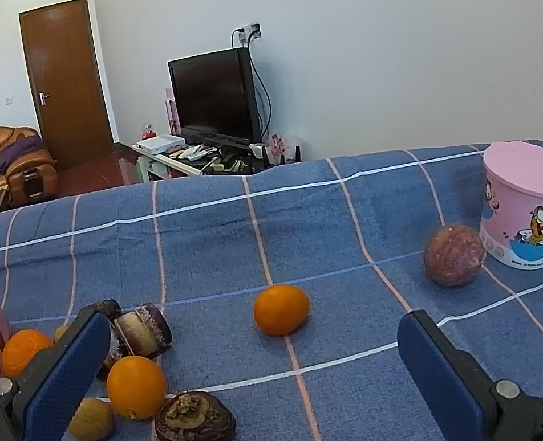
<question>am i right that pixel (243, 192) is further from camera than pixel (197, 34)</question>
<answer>no</answer>
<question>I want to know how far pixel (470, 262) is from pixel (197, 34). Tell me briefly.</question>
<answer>I'd say 209 cm.</answer>
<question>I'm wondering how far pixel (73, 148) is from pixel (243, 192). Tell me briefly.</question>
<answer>Roughly 418 cm in a straight line.</answer>
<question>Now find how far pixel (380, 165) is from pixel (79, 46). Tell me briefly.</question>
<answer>I'd say 434 cm.</answer>
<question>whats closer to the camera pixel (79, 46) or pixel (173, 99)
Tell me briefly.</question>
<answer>The closer one is pixel (173, 99).</answer>
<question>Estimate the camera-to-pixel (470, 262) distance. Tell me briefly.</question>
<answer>Approximately 23 cm.</answer>
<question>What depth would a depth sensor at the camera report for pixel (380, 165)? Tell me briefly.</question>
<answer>About 34 cm from the camera.</answer>
